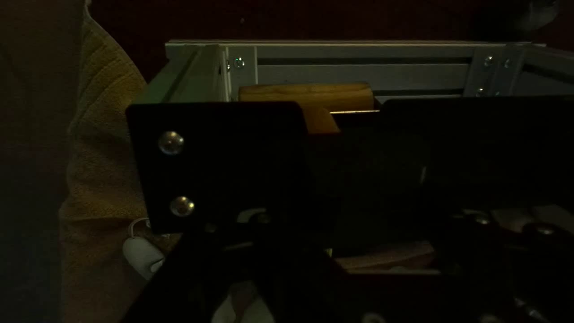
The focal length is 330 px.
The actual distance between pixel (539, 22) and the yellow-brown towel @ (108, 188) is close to 0.62 m.
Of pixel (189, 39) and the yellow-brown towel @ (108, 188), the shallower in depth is pixel (189, 39).
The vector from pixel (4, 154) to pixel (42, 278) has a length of 0.59 m.
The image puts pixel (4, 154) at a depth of 1.18 m.
